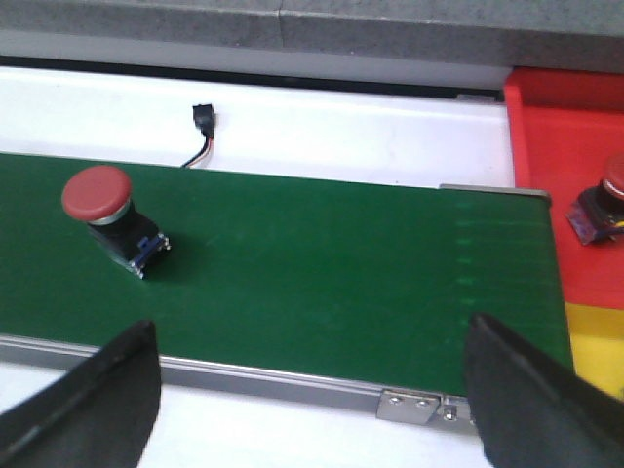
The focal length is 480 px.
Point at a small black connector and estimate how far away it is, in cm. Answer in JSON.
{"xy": [205, 117], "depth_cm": 48.3}
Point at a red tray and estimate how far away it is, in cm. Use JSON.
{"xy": [566, 114], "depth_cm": 47.5}
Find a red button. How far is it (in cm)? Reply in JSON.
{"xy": [98, 190], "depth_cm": 26.7}
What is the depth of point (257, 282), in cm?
32.0
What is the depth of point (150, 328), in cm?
10.9
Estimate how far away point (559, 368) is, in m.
0.085
